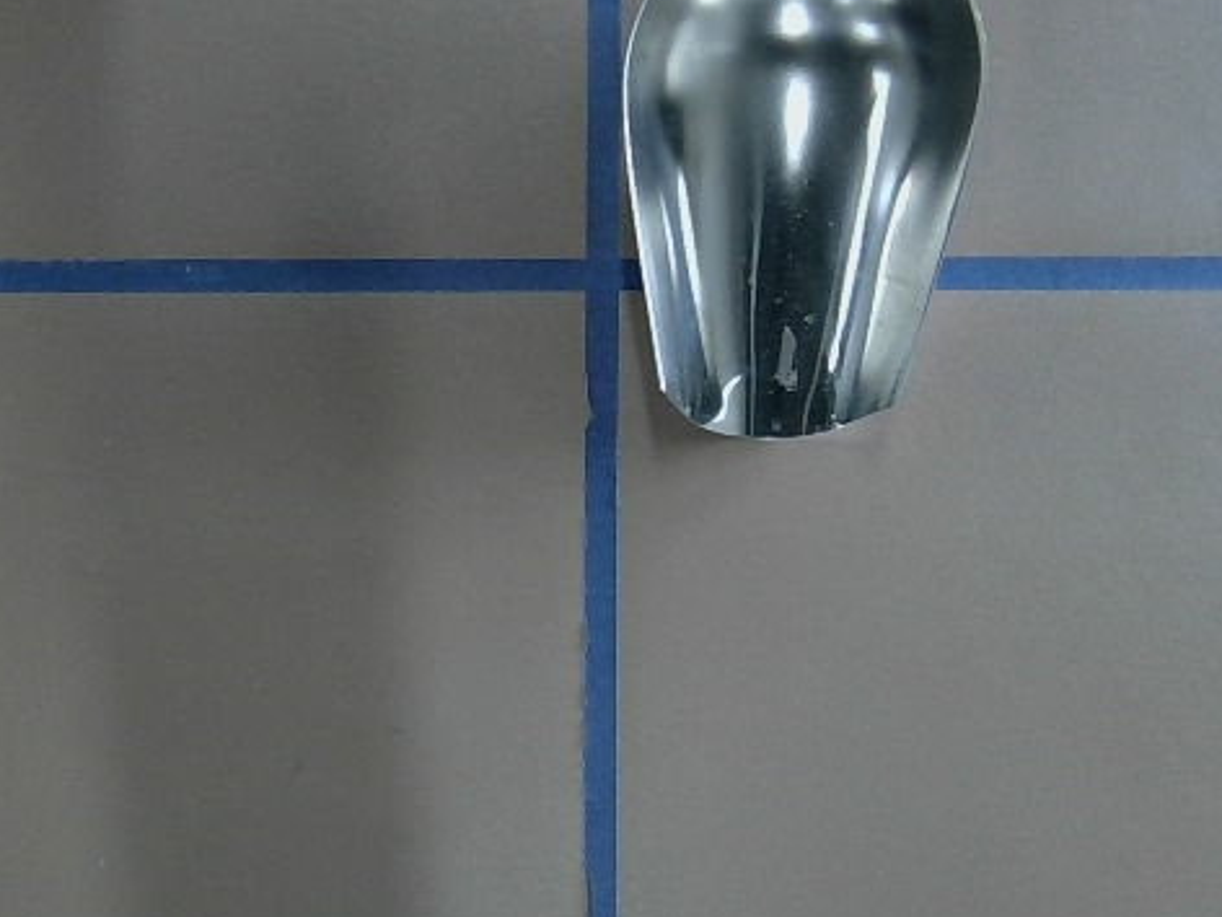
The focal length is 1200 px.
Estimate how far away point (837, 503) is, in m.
0.363
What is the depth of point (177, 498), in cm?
36.5
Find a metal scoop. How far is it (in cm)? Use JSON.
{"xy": [801, 164], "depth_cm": 33.1}
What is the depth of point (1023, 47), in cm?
36.1
